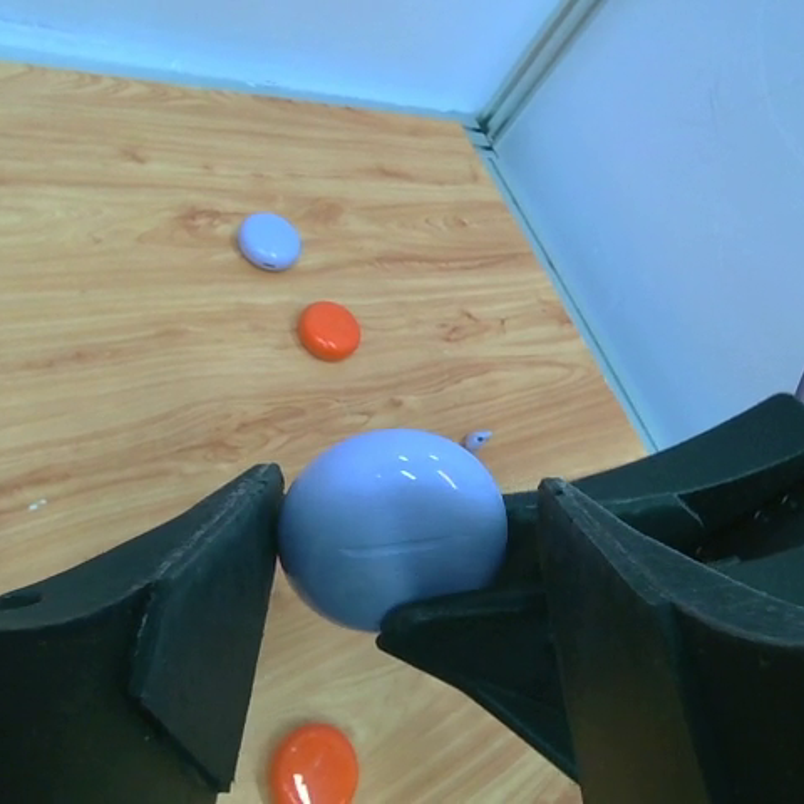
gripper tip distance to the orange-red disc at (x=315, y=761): 10.4 in
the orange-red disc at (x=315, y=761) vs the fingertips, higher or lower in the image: lower
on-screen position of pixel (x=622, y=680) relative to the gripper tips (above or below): below
